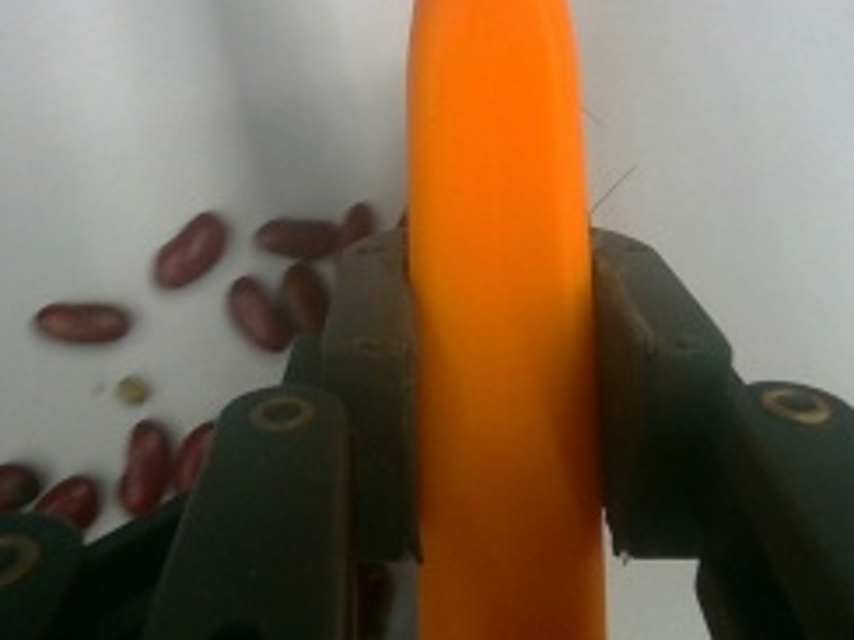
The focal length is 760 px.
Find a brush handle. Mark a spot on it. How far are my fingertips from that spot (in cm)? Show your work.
Where the fingertips would meet: at (496, 348), depth ≈ 11.2 cm
Brush handle: at (502, 236), depth ≈ 7.9 cm
Forward = object depth - fingertip depth = 7.9 - 11.2 = -3.3 cm
Right of the fingertips ≈ -0.2 cm
Down from the fingertips ≈ -1.4 cm
Distance = √(forward² + right² + down²) = √((-3.3)² + (-0.2)² + (-1.4)²) = 3.6 cm
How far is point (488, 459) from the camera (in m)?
0.081
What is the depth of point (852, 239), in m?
0.189
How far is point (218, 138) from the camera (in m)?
0.142
